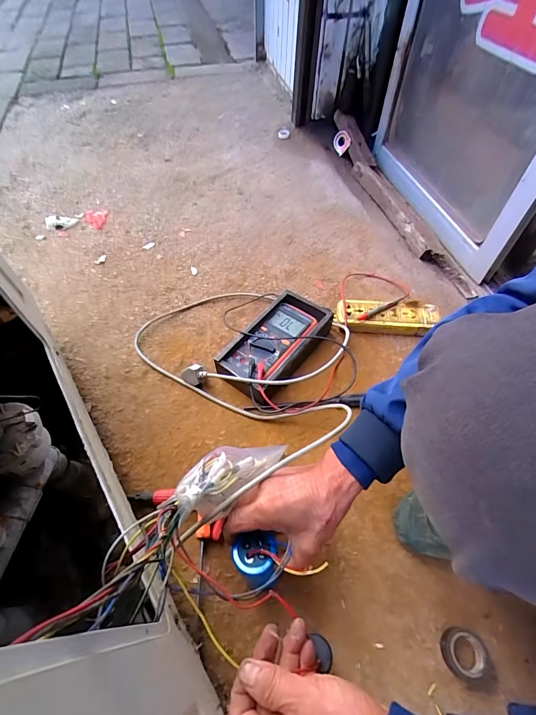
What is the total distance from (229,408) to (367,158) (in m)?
1.04

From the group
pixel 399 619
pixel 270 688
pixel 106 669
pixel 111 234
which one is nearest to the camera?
pixel 106 669

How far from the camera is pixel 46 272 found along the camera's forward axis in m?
0.78

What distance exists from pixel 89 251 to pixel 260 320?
1.606 feet

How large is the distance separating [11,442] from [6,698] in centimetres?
24.3

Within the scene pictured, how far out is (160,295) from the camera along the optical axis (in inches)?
28.65

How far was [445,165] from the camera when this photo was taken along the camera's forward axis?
949 mm

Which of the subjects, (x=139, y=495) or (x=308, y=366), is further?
(x=308, y=366)

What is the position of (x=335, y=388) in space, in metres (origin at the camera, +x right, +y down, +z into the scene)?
(0.113, 0.052, 0.596)

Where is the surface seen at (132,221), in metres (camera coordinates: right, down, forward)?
(-0.340, -0.341, 0.890)

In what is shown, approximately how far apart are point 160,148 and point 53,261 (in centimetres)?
65.5

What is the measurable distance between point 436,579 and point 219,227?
81.3 centimetres

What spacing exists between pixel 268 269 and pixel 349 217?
303 millimetres

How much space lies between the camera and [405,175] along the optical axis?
106.7 cm

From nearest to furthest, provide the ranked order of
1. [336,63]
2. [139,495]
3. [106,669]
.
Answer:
[106,669] < [139,495] < [336,63]

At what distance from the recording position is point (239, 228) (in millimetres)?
870

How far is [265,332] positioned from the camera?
0.62 m

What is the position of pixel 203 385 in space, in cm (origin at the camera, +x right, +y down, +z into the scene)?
(-10.9, 4.8, 60.2)

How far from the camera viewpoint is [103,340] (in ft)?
2.18

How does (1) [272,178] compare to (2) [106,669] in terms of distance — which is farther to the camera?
(1) [272,178]

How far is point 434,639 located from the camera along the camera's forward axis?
0.42 metres

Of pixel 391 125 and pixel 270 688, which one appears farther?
pixel 391 125

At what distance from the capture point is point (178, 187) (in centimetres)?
99.8
